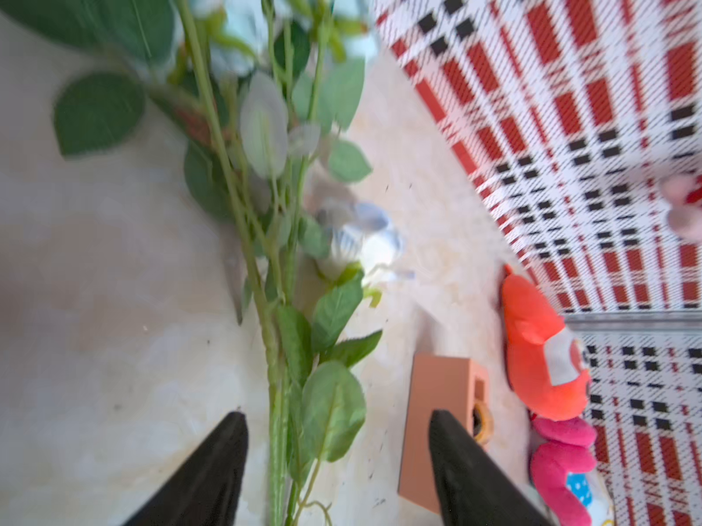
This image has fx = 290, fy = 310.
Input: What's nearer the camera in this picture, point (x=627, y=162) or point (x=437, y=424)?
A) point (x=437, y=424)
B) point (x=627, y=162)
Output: A
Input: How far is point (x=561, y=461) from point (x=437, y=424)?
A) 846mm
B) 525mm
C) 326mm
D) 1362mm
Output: B
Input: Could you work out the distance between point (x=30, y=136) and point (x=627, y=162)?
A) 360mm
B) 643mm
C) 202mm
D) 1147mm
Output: B
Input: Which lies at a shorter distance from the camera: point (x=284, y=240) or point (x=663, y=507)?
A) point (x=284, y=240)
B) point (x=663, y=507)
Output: A
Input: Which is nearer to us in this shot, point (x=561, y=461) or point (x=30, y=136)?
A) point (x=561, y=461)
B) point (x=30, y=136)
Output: B
